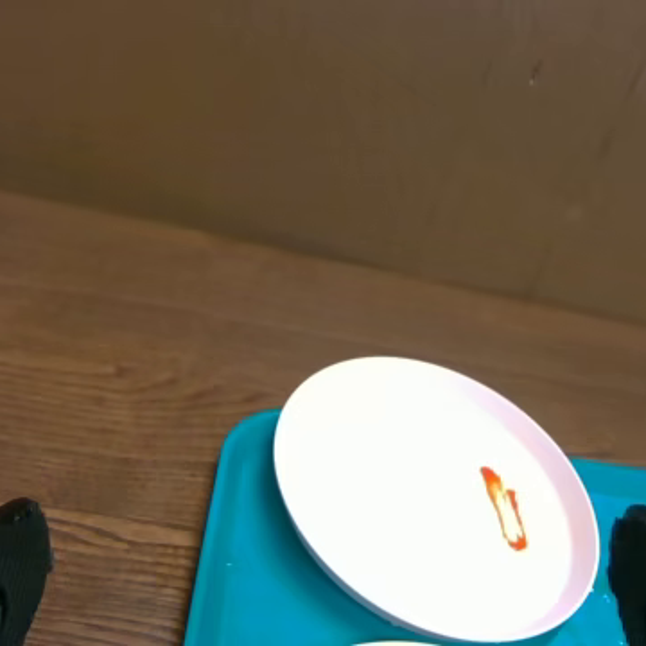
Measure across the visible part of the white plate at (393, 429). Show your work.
True size ~ 18.3 cm
Edge pixels: (287, 402), (582, 600)
Size in the image = sqrt((582 - 287)**2 + (600 - 402)**2) = 355 px
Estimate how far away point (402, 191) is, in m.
0.59
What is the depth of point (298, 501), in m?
0.30
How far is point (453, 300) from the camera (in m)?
0.61
